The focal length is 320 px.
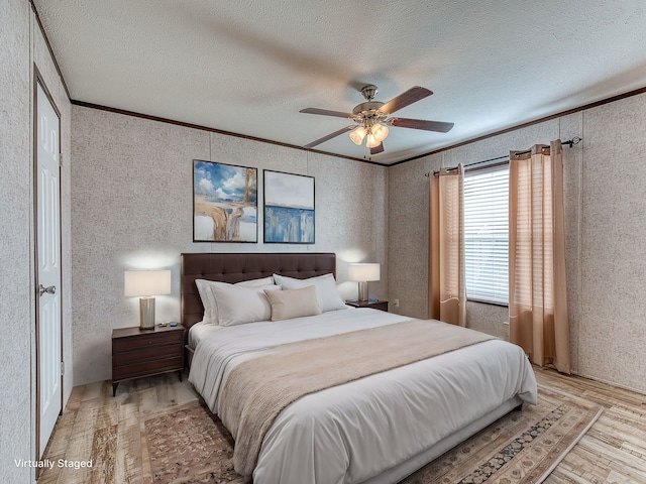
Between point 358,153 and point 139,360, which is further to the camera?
point 358,153

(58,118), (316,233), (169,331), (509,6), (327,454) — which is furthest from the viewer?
(316,233)

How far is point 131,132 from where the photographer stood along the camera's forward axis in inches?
127

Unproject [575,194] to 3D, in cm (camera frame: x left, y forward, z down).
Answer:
(-254, 318, -48)

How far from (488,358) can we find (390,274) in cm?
306

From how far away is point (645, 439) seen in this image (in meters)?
2.18

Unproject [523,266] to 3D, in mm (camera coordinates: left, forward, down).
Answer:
(-2216, 3498, 274)

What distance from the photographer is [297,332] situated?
2.76 meters

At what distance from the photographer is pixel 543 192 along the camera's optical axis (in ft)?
10.9

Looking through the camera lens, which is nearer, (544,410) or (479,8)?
(479,8)

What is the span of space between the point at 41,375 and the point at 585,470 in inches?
133

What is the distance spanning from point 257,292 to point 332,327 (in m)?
0.90

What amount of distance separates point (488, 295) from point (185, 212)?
12.4 feet

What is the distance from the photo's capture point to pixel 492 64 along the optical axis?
239cm

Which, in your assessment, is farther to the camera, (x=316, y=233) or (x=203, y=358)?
(x=316, y=233)

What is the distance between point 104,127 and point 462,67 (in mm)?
3294

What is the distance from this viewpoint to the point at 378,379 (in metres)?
1.80

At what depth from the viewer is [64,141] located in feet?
8.84

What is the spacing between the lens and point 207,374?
2463 mm

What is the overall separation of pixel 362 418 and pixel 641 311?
9.52 ft

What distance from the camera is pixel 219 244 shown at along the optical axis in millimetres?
3738

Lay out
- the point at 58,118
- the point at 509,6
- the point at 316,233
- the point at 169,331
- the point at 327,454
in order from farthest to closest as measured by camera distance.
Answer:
the point at 316,233
the point at 169,331
the point at 58,118
the point at 509,6
the point at 327,454

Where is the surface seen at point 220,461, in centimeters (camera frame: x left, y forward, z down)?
(63, 196, 136)
